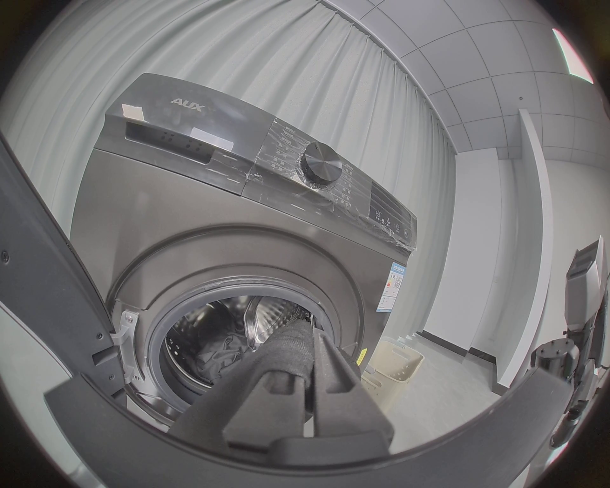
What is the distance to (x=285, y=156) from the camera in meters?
0.189

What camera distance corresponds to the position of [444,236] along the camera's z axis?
5.684 feet

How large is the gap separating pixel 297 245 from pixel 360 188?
14.0 centimetres

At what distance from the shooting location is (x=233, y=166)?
166mm

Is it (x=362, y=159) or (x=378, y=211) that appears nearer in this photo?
(x=378, y=211)

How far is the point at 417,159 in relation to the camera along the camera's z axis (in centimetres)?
125.4

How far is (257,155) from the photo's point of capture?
0.172m

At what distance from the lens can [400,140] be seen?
111.5cm

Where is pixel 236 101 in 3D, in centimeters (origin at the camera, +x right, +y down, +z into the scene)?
(-8.6, -17.9, 15.9)

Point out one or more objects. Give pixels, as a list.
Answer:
- garment (286, 343)

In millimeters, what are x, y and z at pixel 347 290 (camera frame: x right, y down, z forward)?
(76, 82, 275)

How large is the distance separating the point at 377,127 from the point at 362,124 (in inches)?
6.51

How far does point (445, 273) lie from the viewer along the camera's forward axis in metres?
1.800

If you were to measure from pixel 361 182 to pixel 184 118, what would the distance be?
0.261 m

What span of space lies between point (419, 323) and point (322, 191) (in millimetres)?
2363

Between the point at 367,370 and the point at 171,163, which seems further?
the point at 367,370

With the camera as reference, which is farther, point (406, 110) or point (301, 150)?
point (406, 110)

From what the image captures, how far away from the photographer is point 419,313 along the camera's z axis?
5.418 feet
